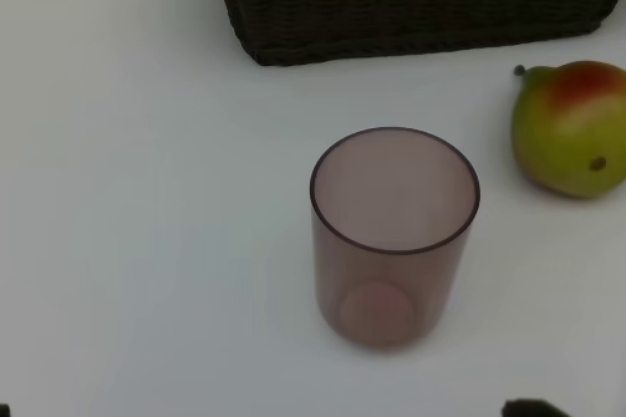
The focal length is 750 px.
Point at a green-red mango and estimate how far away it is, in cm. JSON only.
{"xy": [570, 127], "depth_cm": 35.6}
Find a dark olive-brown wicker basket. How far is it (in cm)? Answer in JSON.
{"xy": [401, 1], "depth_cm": 41.1}
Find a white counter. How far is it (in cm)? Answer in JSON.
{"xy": [79, 250], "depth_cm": 40.8}
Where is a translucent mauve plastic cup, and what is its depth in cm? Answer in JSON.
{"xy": [396, 238], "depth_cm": 34.0}
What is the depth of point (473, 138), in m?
0.423
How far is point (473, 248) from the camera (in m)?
0.377
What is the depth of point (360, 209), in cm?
33.4
